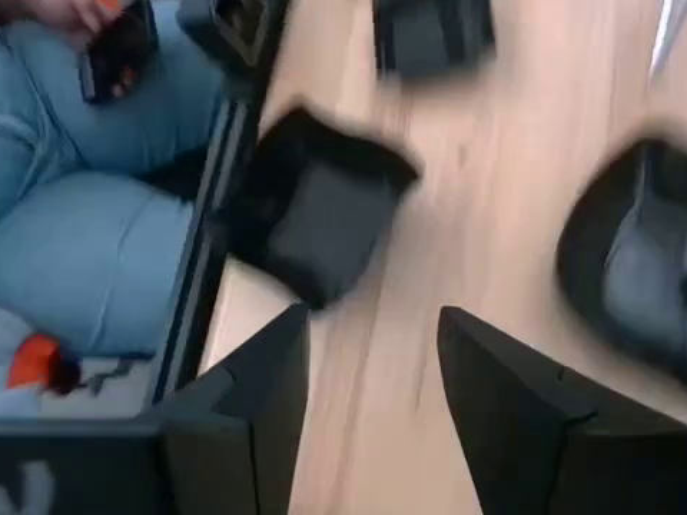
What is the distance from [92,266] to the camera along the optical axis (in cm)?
57.4

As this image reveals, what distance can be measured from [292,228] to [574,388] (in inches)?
7.10

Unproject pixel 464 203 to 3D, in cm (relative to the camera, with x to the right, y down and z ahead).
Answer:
(5.6, -2.5, 21.9)

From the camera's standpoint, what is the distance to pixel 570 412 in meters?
0.061

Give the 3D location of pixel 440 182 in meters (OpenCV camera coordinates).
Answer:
(0.046, -0.036, 0.225)

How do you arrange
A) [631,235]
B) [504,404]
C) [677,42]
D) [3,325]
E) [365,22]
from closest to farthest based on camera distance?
[504,404] → [631,235] → [677,42] → [365,22] → [3,325]

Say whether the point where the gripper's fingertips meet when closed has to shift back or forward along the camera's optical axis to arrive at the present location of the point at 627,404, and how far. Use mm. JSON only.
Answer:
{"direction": "back", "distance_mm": 46}

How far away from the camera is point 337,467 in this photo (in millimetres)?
208

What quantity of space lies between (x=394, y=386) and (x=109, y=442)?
0.607 feet

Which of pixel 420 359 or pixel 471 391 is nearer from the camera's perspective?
pixel 471 391

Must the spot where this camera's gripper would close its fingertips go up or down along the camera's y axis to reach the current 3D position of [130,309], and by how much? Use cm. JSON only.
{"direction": "down", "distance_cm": 4.7}

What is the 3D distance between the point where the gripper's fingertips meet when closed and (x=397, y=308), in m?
0.109

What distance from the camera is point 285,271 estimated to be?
228 millimetres

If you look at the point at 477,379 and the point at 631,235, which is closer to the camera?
the point at 477,379

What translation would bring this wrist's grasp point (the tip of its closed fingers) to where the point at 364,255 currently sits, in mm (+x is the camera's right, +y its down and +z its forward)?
(1, -19, 112)

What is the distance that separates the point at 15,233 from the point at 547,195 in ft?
2.105

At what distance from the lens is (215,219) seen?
0.238 meters

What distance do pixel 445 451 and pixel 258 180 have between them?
6.22 inches

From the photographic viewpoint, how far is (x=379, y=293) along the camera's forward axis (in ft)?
0.728

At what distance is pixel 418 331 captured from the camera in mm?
211

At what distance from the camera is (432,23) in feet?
0.783

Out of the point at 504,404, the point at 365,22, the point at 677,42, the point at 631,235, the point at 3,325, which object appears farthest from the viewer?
the point at 3,325

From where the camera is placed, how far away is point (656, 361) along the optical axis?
0.576 feet

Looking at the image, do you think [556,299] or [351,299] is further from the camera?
[351,299]

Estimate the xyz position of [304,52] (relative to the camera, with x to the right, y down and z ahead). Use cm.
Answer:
(-2.3, -12.1, 27.2)

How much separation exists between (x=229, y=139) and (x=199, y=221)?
5.0cm

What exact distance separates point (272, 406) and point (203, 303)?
197 millimetres
